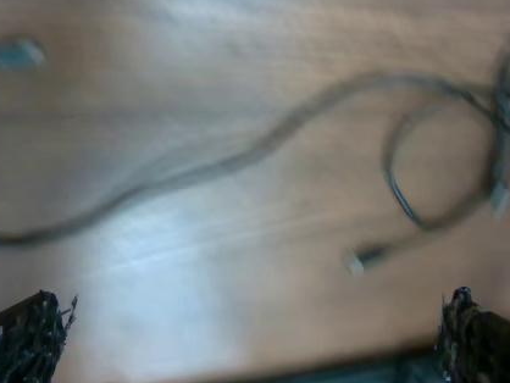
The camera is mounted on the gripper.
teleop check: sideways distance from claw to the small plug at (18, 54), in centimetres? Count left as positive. 15
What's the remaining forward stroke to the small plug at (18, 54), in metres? 0.19
